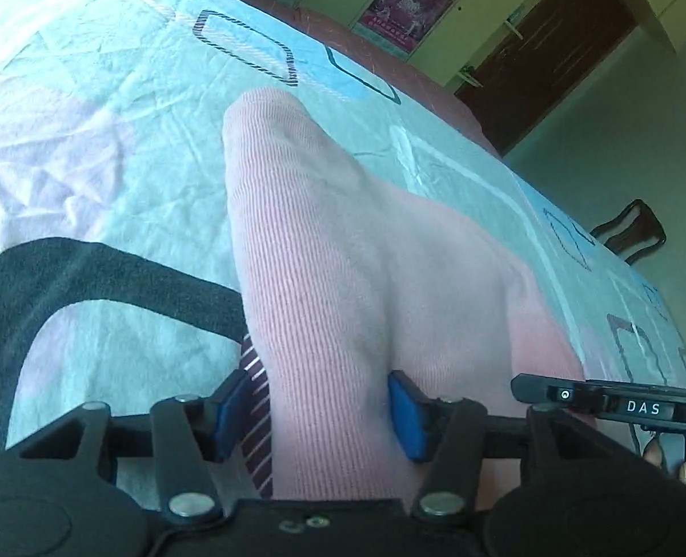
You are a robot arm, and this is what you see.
[INFO] depth diff the chair located at [632, 231] - point [212, 128] (feet): 7.3
[INFO] more remote of point [668, 193] and the small pink ribbed garment located at [329, 249]: point [668, 193]
[INFO] camera depth of point [609, 191] (feet): 9.0
[INFO] point [497, 58] camera distance (feet): 9.5
